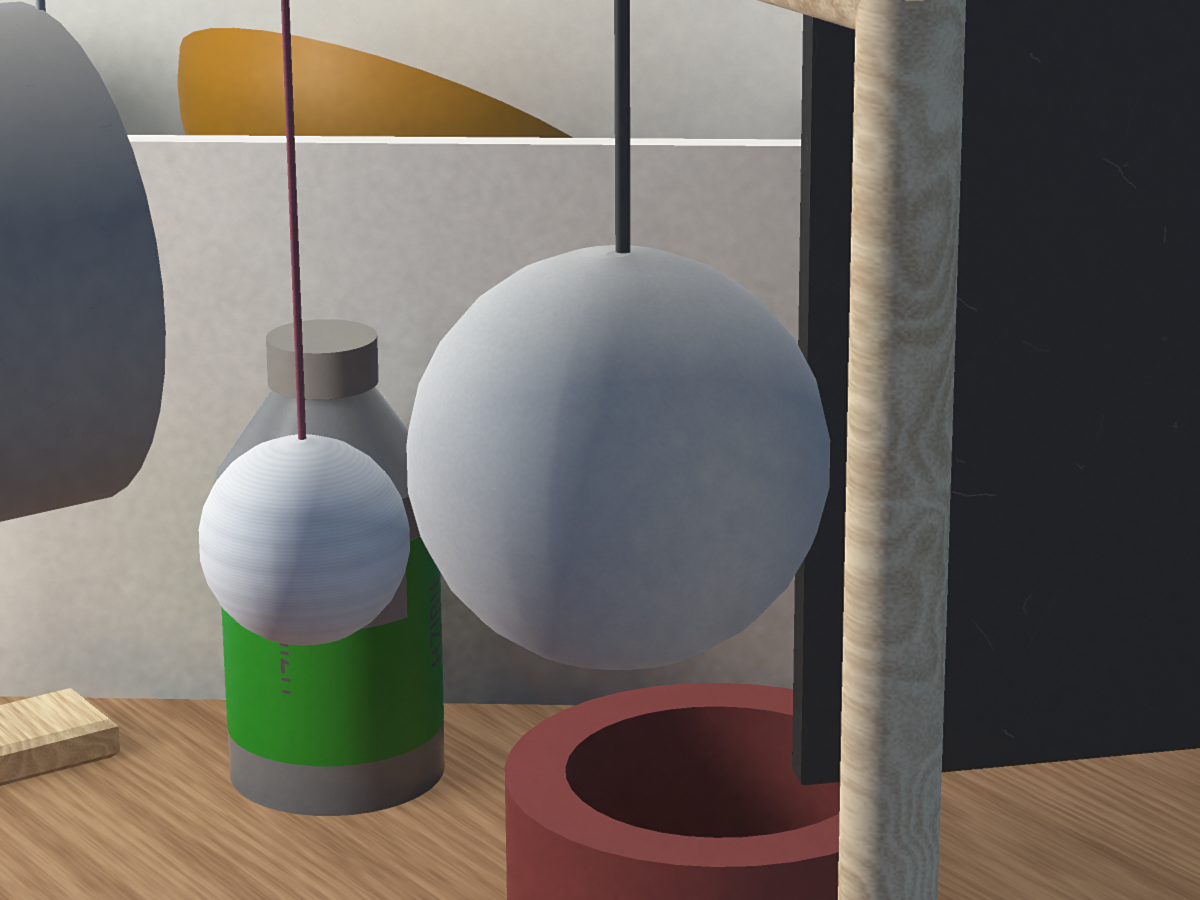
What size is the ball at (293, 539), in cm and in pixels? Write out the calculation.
Real size ≈ 3.9 cm
Edges: (199, 539), (409, 539)
Size in the image = 409 − 199 = 210 px
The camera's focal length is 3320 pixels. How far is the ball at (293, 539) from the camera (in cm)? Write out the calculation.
Depth = focal length × real size ÷ size in the image = 3320 × 3.9 ÷ 210 = 61.7 cm
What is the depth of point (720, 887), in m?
0.775
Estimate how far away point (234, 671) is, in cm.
90.9
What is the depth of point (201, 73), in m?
1.039
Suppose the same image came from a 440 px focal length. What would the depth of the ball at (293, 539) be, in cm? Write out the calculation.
Depth = focal length × real size ÷ size in the image = 440 × 3.9 ÷ 210 = 8.2 cm
